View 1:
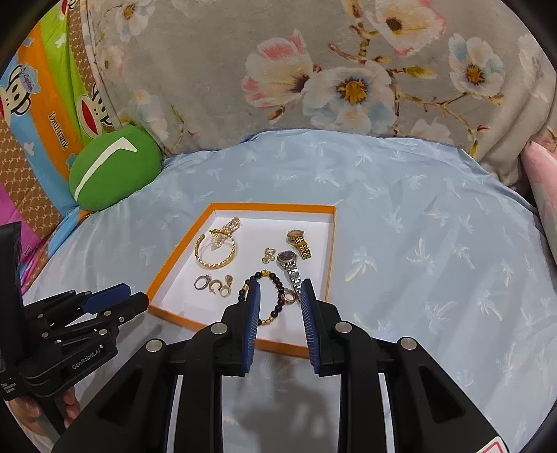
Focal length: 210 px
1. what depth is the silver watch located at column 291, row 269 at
25.3 cm
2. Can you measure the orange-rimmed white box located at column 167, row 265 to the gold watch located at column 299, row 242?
18.1 cm
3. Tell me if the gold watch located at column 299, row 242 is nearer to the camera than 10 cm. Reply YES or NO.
NO
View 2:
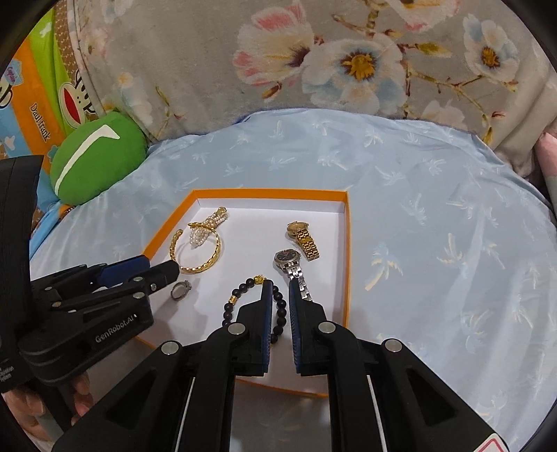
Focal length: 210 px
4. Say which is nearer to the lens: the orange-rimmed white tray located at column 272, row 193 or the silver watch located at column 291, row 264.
the silver watch
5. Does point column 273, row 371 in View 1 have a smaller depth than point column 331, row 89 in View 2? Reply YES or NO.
YES
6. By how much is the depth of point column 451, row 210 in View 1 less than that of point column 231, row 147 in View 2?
13.0 cm
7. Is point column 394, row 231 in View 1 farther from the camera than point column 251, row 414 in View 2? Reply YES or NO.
YES
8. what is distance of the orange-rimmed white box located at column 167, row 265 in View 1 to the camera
26.0 cm
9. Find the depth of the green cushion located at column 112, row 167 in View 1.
49.7 cm
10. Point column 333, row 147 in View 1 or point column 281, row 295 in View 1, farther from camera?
point column 333, row 147 in View 1
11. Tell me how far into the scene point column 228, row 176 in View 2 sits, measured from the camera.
35.8 cm
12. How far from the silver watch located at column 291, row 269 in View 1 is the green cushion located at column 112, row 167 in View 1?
64.0 cm
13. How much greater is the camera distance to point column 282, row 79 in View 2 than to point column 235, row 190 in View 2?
10.2 cm
